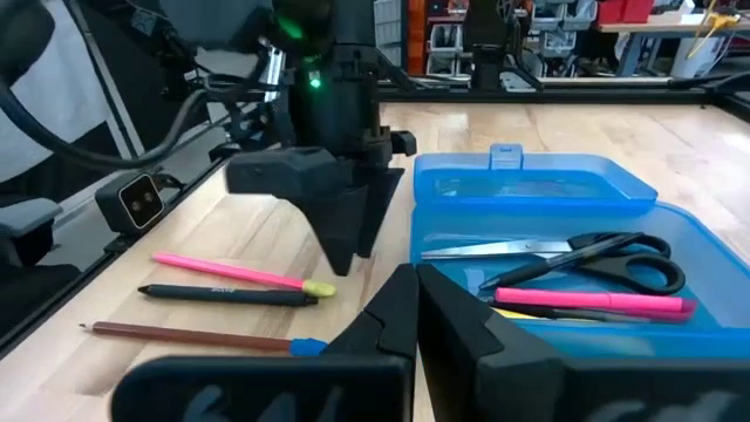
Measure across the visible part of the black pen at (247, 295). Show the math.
Actual size ≈ 14.0 cm
Edge pixels: (139, 291), (316, 299)
Size in pixels = √((316 - 139)² + (299 - 291)²) = 177 px
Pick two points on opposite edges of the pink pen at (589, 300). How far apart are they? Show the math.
Actual size ≈ 12.6 cm
Edge pixels: (495, 296), (695, 305)
Size in pixels = √((695 - 495)² + (305 - 296)²) = 200 px
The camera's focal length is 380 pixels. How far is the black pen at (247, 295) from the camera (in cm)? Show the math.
Depth = focal length × actual size / size in pixels = 380 × 14.0 / 177 = 30.1 cm
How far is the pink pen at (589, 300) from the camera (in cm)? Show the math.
Depth = focal length × actual size / size in pixels = 380 × 12.6 / 200 = 23.9 cm
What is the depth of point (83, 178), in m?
1.960
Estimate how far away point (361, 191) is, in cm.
24.7
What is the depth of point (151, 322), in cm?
27.2
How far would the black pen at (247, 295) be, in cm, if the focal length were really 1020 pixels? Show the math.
Depth = focal length × actual size / size in pixels = 1020 × 14.0 / 177 = 80.7 cm
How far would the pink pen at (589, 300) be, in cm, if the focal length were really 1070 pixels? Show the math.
Depth = focal length × actual size / size in pixels = 1070 × 12.6 / 200 = 67.4 cm
